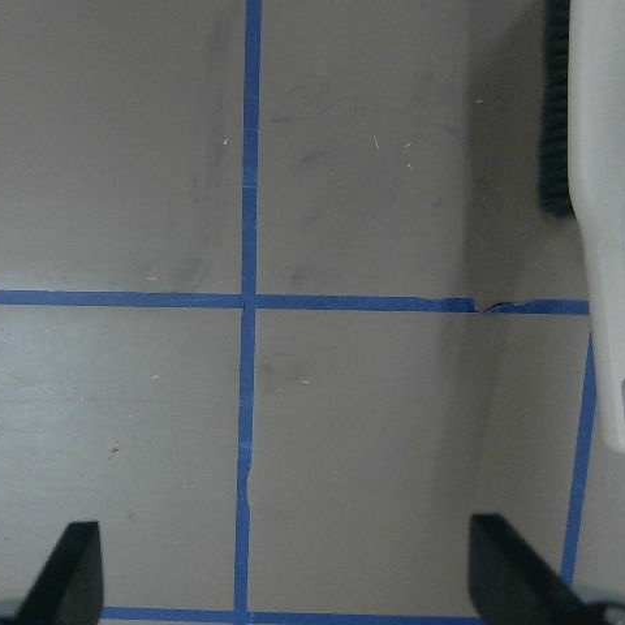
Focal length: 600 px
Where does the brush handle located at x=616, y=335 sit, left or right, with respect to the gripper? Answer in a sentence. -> The lateral correction needed for the brush handle located at x=616, y=335 is to the right.
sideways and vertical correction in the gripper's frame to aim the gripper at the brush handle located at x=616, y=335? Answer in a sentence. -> Aligning the claw with the brush handle located at x=616, y=335 in the end effector's frame takes 199 mm right and 28 mm up.
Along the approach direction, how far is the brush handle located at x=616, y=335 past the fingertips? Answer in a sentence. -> The forward distance from the fingertips along the gripper's pointing direction to the brush handle located at x=616, y=335 is 182 mm.
